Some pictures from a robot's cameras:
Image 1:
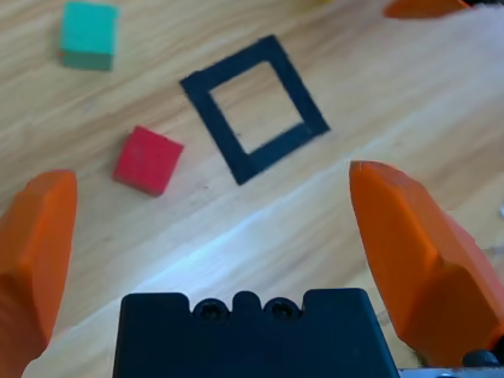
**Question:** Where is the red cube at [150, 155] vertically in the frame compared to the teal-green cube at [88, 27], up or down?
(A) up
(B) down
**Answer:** (B) down

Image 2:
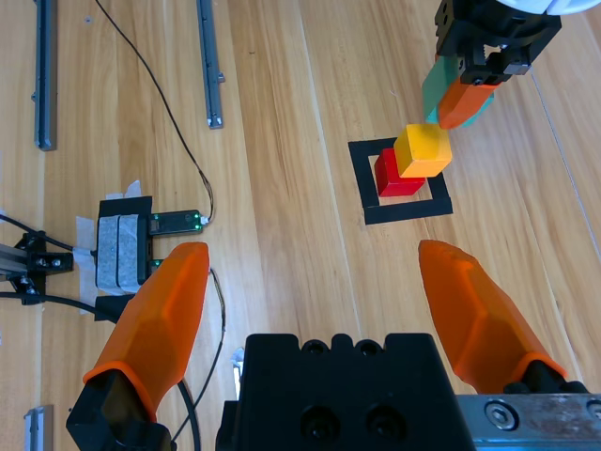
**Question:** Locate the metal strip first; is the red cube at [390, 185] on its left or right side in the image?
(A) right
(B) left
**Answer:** (A) right

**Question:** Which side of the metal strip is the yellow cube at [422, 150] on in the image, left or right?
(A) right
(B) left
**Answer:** (A) right

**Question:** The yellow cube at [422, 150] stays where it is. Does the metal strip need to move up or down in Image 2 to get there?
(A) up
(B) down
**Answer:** (B) down

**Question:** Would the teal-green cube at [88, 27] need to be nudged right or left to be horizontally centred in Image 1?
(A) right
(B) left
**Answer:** (A) right

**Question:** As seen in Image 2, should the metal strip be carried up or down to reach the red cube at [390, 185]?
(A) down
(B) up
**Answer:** (A) down

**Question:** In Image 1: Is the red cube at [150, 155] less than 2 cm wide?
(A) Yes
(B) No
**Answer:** (B) No

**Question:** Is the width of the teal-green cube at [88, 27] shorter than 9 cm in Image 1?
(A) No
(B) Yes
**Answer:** (B) Yes

